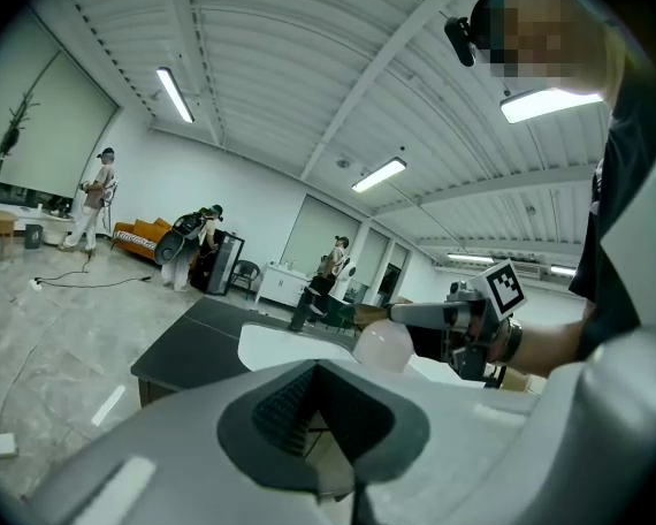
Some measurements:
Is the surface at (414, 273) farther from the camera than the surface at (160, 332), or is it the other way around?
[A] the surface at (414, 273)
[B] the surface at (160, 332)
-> A
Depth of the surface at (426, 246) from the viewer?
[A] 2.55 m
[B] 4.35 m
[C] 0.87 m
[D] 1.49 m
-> B
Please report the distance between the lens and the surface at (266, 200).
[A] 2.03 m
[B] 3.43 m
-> B
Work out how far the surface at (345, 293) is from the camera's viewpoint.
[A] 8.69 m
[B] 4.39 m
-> B
